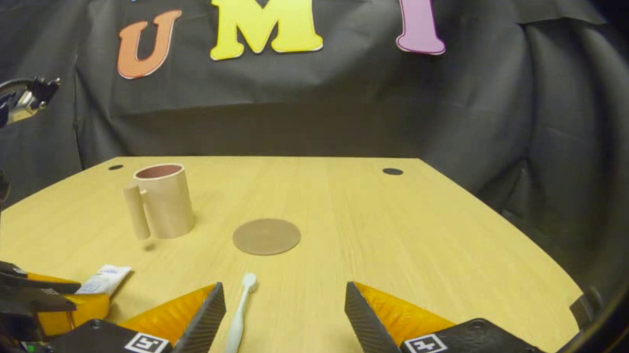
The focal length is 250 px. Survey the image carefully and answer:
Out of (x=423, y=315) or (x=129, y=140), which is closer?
(x=423, y=315)

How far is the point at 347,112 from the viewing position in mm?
661

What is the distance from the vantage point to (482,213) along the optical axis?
0.36 metres

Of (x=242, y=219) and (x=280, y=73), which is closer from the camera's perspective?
(x=242, y=219)

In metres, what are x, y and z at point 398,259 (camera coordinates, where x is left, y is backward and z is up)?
(-0.104, -0.269, -0.112)

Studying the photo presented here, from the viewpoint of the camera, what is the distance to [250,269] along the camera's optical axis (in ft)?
0.81

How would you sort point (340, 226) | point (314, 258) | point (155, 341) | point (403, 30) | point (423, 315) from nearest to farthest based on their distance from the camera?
point (155, 341) → point (423, 315) → point (314, 258) → point (340, 226) → point (403, 30)

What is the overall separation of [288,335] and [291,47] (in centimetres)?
72.2

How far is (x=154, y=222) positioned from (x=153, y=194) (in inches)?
1.98

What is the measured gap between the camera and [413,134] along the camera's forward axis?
66.4 cm

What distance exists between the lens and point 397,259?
0.27 m

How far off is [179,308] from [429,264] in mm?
265

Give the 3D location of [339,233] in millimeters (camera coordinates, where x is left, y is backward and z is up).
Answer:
(-35, -325, -89)

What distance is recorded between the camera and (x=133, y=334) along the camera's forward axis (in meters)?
0.06

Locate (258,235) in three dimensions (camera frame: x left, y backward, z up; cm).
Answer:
(7.4, -31.2, -9.0)

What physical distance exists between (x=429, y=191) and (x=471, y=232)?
6.57 inches

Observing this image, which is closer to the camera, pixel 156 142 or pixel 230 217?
pixel 230 217

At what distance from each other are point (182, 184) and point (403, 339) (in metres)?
0.31

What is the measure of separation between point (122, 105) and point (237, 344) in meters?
0.96

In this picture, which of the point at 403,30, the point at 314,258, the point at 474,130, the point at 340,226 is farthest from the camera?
the point at 474,130

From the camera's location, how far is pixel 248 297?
0.20m

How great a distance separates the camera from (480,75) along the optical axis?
1.827 ft

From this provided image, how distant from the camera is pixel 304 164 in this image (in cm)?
64.9
